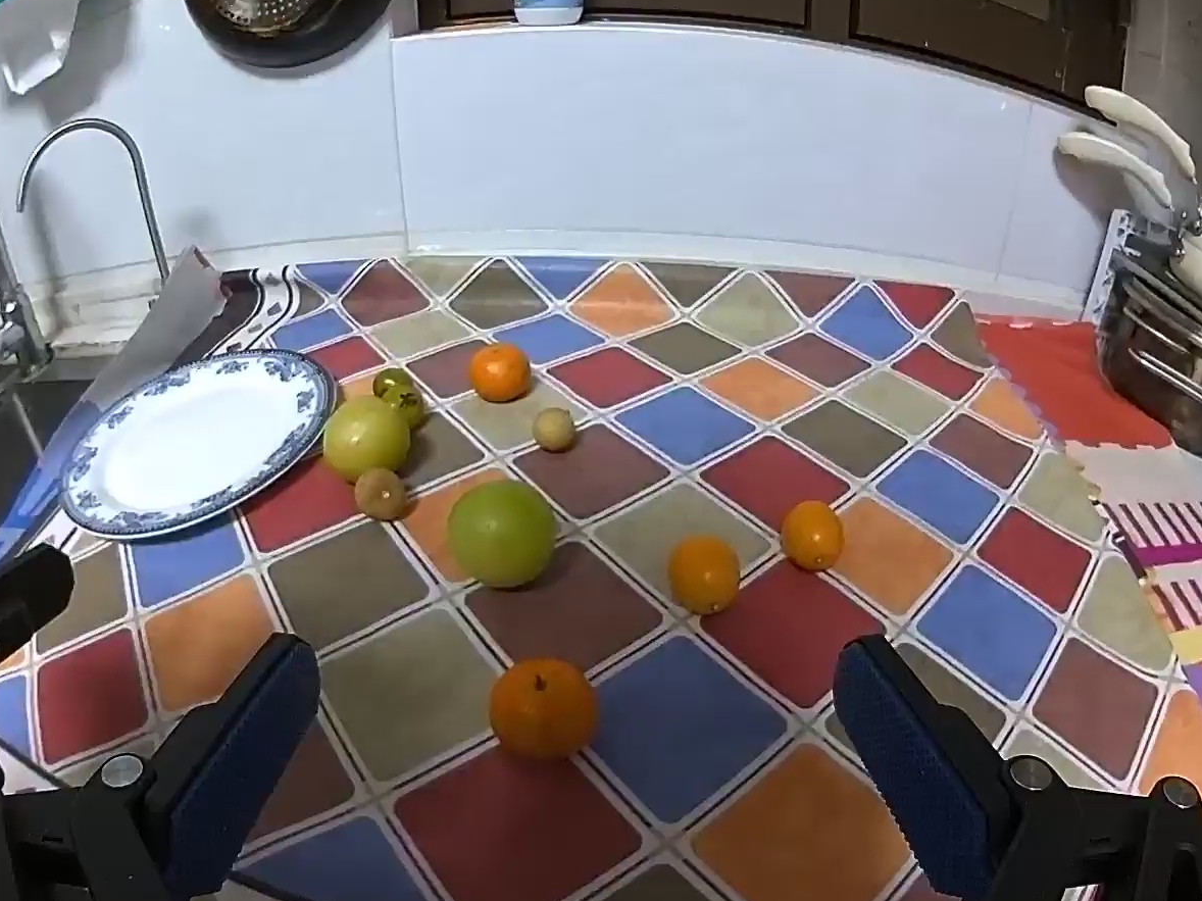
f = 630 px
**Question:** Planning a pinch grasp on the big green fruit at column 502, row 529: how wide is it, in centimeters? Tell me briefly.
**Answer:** Close to 4.9 centimeters.

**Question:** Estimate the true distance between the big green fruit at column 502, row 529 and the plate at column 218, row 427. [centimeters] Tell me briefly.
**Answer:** Close to 26.3 centimeters.

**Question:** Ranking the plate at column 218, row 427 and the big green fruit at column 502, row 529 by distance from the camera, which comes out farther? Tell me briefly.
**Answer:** The farther one is the plate.

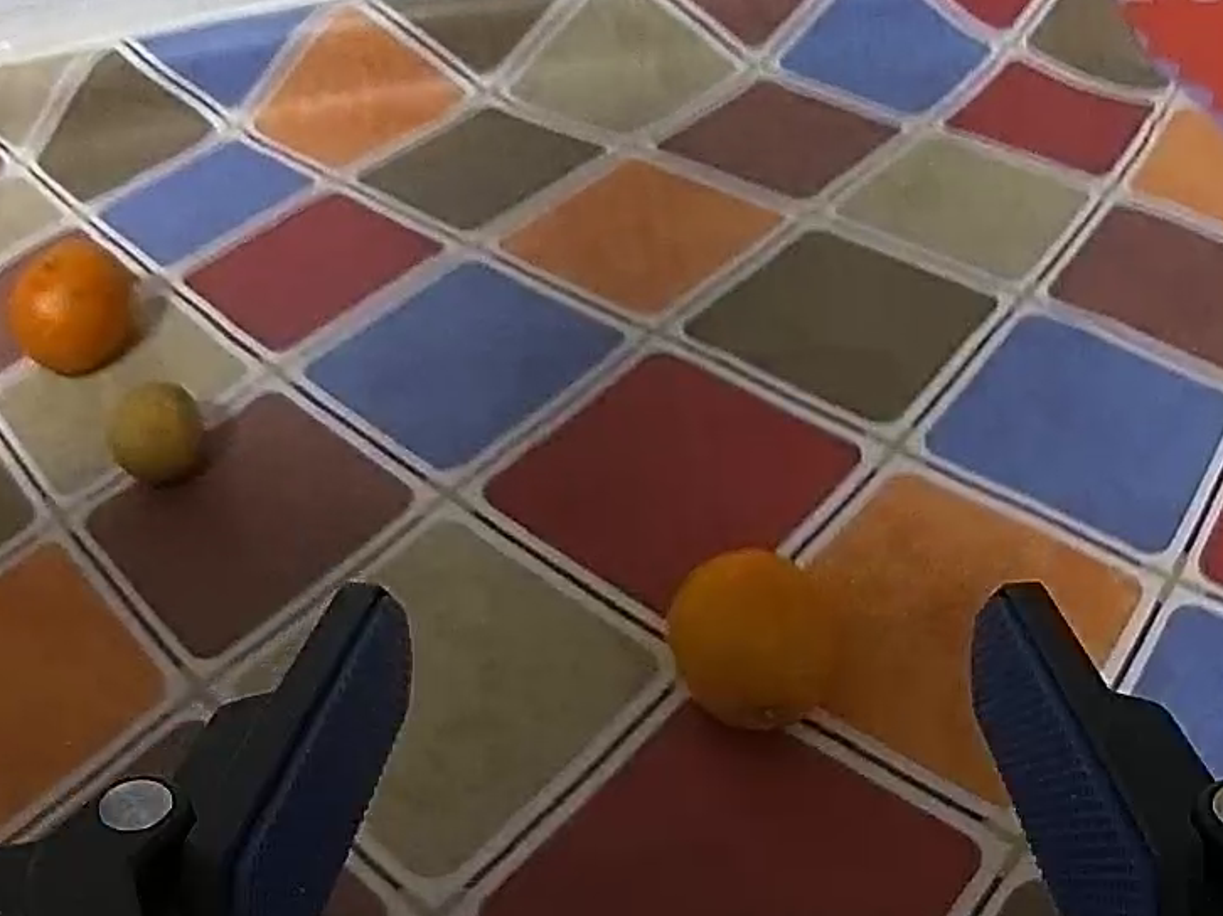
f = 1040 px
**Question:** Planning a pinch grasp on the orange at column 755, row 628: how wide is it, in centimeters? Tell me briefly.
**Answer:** Close to 3.2 centimeters.

